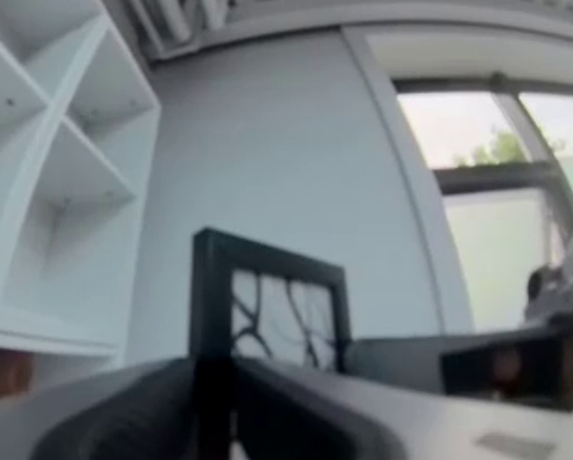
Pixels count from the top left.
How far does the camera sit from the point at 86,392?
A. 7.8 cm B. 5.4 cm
B. 5.4 cm
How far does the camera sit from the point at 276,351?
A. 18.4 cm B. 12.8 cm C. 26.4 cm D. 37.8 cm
B. 12.8 cm
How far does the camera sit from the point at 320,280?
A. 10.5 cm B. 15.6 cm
B. 15.6 cm
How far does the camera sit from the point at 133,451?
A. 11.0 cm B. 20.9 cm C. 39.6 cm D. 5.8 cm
D. 5.8 cm
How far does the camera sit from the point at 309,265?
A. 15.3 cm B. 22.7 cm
A. 15.3 cm
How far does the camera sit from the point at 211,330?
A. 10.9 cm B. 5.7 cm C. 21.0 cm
A. 10.9 cm
